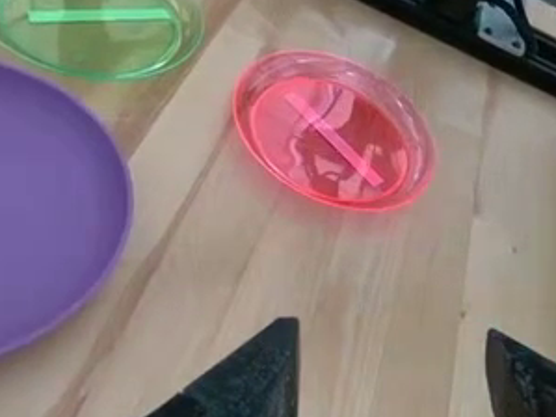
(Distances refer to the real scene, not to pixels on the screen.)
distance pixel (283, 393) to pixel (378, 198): 343 mm
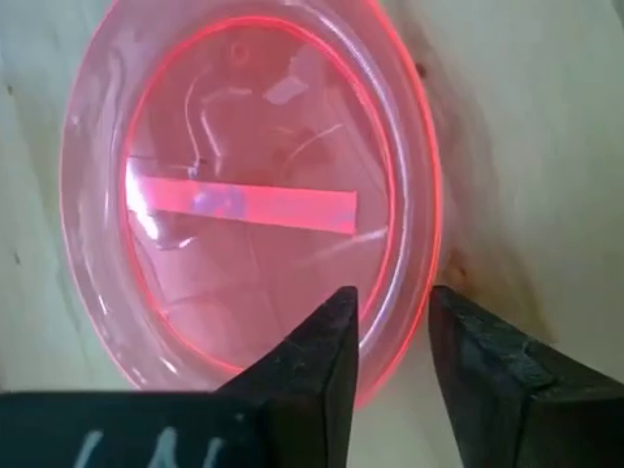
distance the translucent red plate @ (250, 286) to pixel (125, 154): 77 mm
